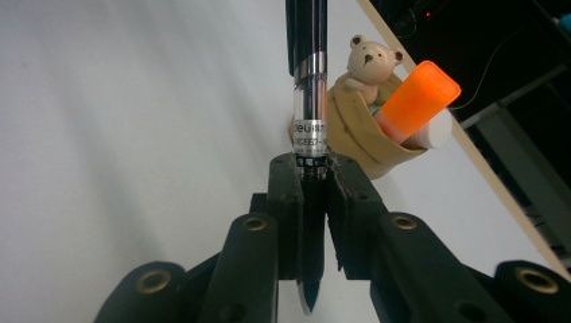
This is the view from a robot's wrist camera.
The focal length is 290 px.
### Give me the width of the glue stick seen at (428, 90), please. (in inches) Tell me briefly.
roughly 0.9 in

### wondering how long the glue stick seen at (428, 90) is
(in inches) Tell me briefly.
I'd put the glue stick seen at (428, 90) at 1.8 in.

